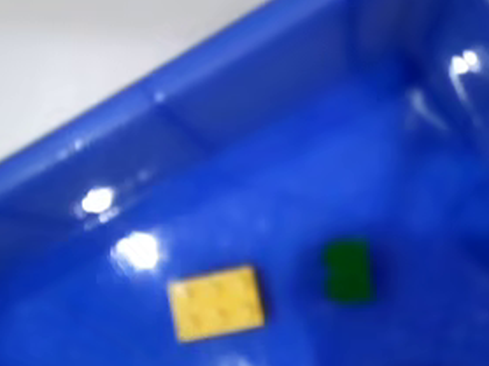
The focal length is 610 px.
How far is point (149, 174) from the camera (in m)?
0.167
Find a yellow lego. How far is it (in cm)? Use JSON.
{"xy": [212, 305], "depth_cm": 16.6}
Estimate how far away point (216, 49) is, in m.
0.127
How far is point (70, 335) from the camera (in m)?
0.186
